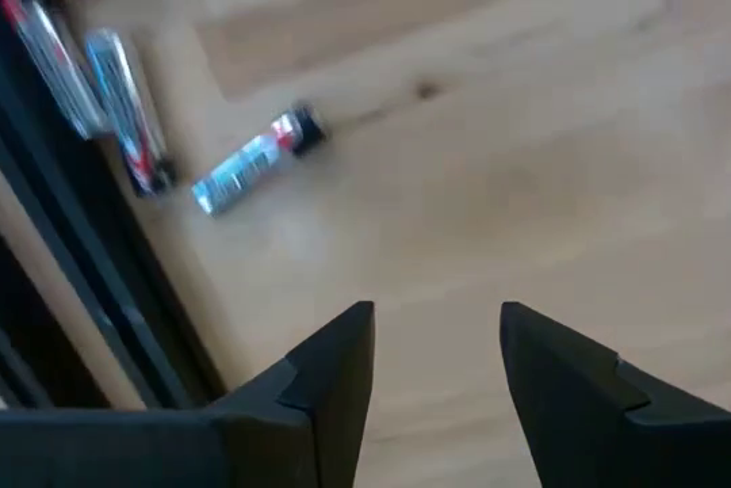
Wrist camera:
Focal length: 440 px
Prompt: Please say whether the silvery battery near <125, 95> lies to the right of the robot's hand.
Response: No.

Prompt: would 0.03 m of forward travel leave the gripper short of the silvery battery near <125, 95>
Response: Yes.

